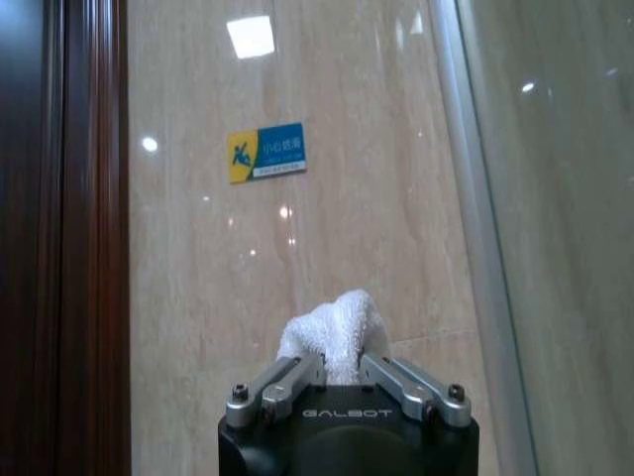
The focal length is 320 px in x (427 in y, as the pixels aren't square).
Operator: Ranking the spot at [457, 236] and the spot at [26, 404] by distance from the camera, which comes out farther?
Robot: the spot at [26, 404]
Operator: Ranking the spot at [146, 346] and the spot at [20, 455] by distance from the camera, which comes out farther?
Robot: the spot at [20, 455]
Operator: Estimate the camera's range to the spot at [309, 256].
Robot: 48.0 centimetres
